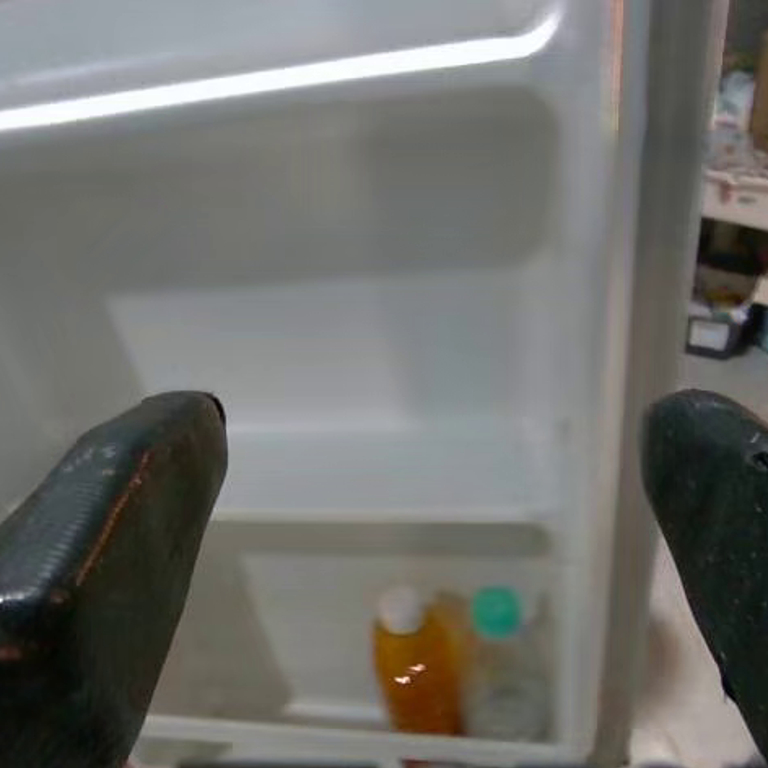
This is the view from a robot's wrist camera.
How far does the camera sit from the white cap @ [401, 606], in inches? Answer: about 18.7 in
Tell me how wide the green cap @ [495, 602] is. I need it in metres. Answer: about 0.032 m
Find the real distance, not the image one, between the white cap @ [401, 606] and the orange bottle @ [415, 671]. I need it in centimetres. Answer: about 5.3 cm
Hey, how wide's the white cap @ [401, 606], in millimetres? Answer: about 33 mm
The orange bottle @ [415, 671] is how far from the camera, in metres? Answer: about 0.484 m
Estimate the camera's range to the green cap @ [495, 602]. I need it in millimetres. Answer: about 441 mm
